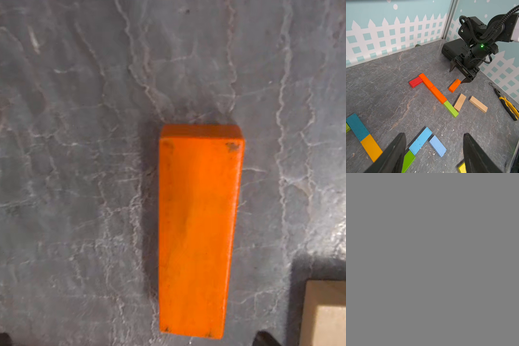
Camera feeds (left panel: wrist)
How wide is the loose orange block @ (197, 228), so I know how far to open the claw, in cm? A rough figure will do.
3 cm.
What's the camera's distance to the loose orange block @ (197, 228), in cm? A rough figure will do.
13 cm.
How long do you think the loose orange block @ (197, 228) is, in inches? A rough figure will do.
4 in.
